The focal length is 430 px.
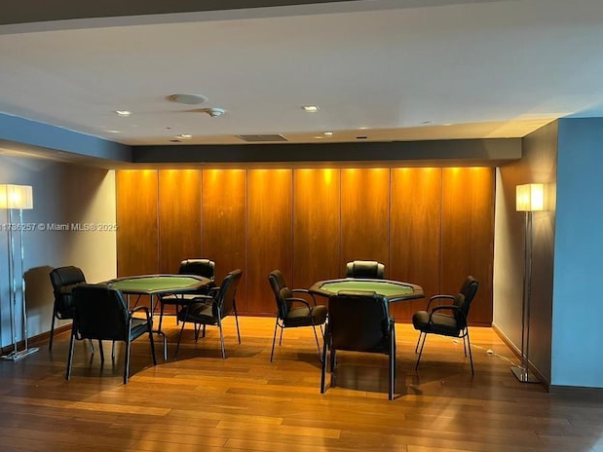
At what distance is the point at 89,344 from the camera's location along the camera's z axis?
5.56 meters

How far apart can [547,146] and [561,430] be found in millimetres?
2588

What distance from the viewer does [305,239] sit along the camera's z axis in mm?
6940

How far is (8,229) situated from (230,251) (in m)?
3.06

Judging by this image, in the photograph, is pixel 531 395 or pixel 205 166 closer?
pixel 531 395

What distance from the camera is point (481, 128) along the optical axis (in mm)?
4663

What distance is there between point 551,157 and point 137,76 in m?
3.76

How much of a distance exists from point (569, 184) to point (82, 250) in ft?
20.9

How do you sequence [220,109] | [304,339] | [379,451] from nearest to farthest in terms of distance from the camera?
[379,451] → [220,109] → [304,339]

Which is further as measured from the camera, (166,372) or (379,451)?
(166,372)

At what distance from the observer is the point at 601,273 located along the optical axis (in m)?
4.00

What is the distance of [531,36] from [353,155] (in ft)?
11.8

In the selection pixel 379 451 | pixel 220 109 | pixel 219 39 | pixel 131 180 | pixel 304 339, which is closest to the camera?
pixel 219 39

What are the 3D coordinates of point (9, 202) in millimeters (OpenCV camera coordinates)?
(-3235, -264, 4774)

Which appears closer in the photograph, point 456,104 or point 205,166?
point 456,104

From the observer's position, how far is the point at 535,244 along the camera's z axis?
4575 millimetres

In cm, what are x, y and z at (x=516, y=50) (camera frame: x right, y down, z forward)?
(116, -95, 233)

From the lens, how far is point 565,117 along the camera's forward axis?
396 centimetres

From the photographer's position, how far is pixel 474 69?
2.67 metres

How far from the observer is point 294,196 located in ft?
22.7

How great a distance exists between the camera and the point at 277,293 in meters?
4.84

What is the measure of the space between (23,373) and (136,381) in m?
1.28

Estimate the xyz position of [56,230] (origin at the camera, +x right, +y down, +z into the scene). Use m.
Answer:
(-3.40, 0.06, 6.00)
